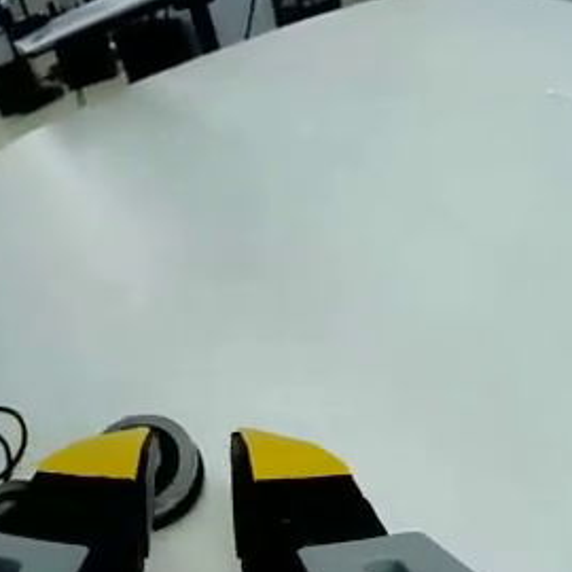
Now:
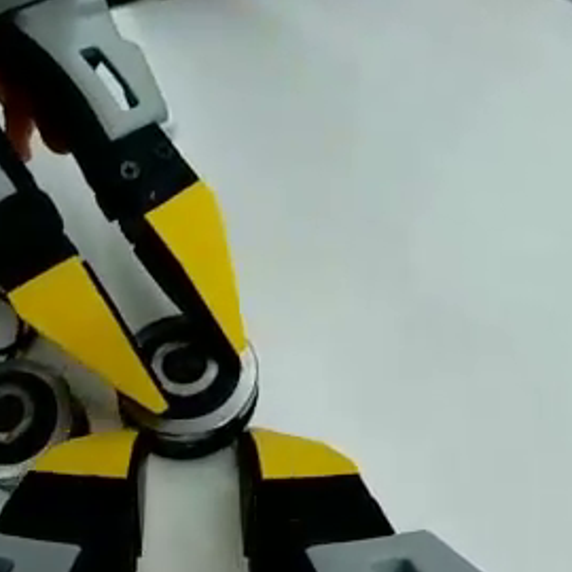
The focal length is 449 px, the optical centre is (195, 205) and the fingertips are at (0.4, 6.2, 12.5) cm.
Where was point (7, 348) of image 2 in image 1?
[2, 473]
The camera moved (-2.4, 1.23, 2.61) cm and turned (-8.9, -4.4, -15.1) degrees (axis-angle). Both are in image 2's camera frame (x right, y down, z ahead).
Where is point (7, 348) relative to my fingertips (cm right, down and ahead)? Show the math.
Match in image 1: (2, 473)
Lens distortion: too large to triangulate
Depth by eye: about 15.1 cm
Right of the camera: about -7.0 cm
Down from the camera: about 5.3 cm
From the fingertips = (right, down, depth) - fingertips = (-7.0, 5.3, 15.1) - (0.4, 6.2, 12.5) = (-7.4, -0.9, 2.6) cm
Between the fingers? no
